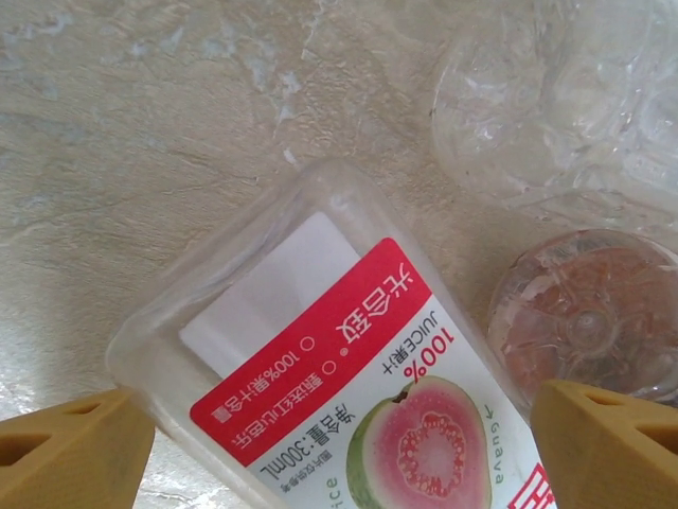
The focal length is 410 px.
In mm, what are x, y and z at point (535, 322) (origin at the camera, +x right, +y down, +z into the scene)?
(63, 22, 129)

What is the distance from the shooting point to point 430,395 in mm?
87

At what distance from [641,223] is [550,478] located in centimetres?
14.2

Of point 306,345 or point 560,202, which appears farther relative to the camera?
point 560,202

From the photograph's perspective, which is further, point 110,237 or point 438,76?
point 438,76

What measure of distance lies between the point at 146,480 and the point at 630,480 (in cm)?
11.5

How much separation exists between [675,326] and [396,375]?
78 millimetres

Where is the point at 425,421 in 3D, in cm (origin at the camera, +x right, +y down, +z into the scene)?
(1.9, 3.6, 8.7)

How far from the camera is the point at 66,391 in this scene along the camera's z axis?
0.343 ft

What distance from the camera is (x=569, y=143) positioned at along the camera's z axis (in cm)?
15.8

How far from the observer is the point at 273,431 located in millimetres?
78

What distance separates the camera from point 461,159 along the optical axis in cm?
14.1

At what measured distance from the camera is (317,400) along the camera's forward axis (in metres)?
0.079

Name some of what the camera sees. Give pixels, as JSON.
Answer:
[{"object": "clear square guava juice bottle", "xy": [350, 350]}]

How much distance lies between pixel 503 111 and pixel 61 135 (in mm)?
136

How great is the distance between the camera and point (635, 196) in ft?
0.576

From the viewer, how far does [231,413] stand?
2.99 inches

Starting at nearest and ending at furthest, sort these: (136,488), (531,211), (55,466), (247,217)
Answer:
(55,466) → (136,488) → (247,217) → (531,211)
